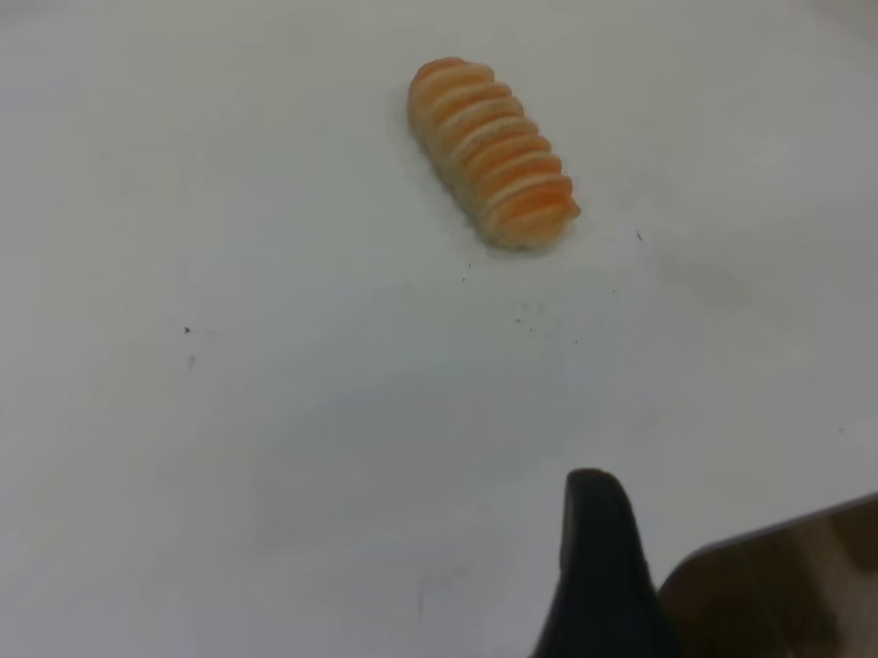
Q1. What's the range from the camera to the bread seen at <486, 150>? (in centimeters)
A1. 48.9 centimeters.

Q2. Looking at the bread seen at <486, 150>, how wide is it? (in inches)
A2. 2.5 inches.

